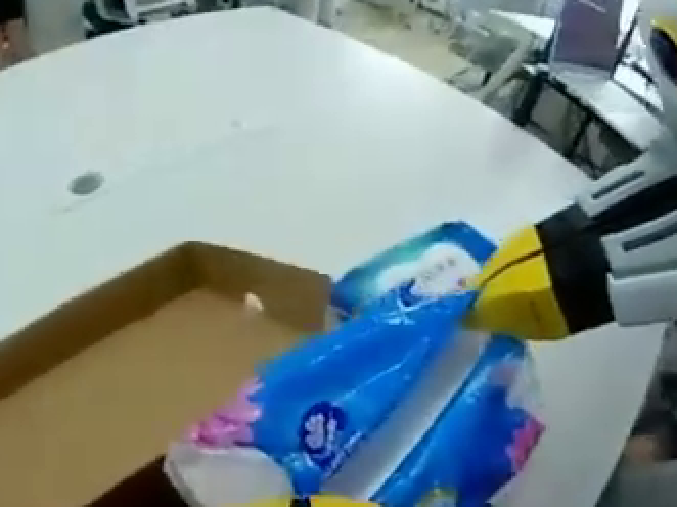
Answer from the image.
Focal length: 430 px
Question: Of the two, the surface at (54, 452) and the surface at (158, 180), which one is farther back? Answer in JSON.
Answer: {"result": "surface at (158, 180)"}

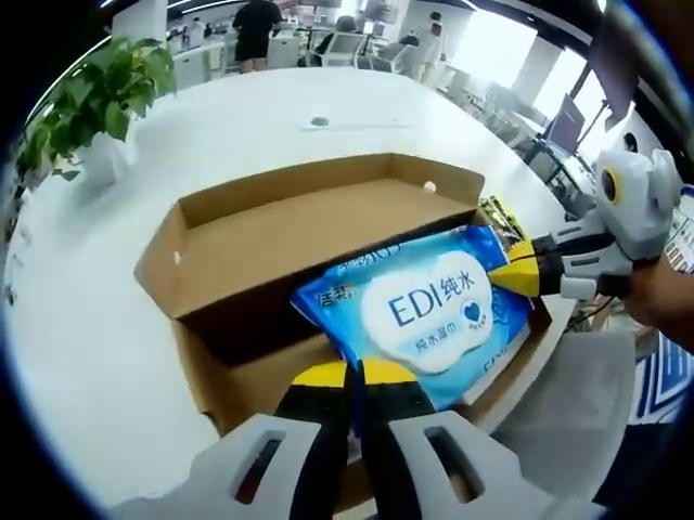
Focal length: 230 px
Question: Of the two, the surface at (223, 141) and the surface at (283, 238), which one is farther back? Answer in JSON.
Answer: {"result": "surface at (223, 141)"}

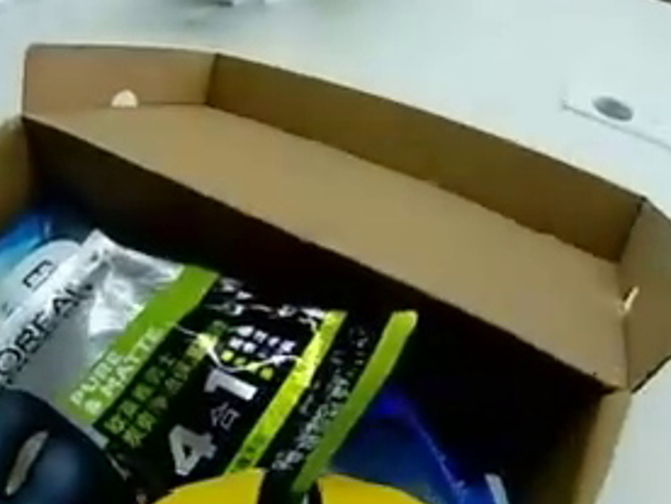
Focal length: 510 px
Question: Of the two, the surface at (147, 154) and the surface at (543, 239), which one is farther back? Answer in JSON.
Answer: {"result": "surface at (543, 239)"}

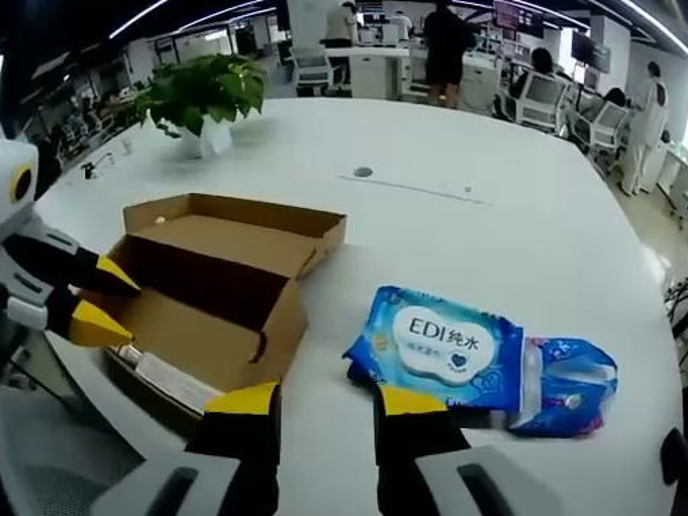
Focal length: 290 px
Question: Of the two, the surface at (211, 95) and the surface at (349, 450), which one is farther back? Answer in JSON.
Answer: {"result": "surface at (211, 95)"}

